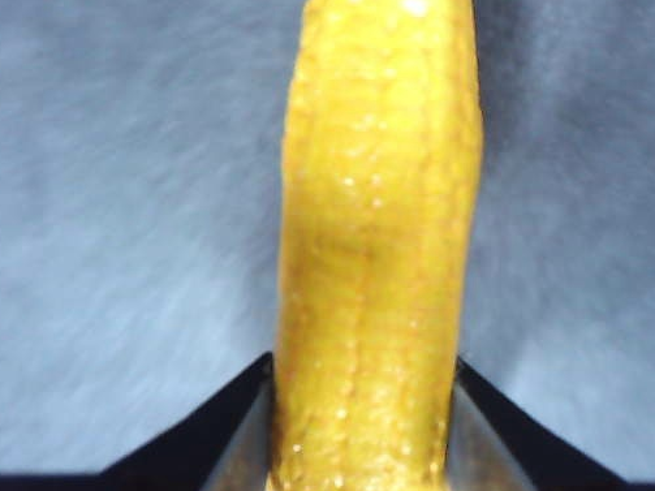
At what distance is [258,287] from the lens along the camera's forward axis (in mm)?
164

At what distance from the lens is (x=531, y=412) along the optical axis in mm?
160

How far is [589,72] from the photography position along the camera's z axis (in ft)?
0.439

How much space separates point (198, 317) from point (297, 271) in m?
0.074

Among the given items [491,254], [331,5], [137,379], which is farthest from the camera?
[137,379]

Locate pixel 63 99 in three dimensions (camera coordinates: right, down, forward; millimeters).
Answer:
(-69, -38, 159)

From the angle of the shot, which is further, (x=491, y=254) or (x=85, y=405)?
(x=85, y=405)

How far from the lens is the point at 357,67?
97mm

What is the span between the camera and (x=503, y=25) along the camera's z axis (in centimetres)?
13.4

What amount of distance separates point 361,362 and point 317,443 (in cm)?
1.7

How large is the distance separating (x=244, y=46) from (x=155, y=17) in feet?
0.075

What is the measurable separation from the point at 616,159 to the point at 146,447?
0.119 metres

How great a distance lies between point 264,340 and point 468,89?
0.096m

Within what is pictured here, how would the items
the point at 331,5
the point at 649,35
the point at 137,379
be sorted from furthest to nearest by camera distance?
the point at 137,379 → the point at 649,35 → the point at 331,5

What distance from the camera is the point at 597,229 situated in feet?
0.470

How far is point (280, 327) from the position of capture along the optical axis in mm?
111

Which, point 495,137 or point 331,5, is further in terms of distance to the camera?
point 495,137

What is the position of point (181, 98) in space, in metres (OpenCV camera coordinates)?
(-0.037, -0.037, 0.153)

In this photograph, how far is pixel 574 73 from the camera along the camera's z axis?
0.134 metres

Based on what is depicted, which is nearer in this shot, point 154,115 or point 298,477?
point 298,477

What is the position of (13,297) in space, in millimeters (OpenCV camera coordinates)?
(-92, 15, 179)

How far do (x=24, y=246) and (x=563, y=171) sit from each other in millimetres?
148

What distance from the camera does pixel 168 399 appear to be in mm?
179
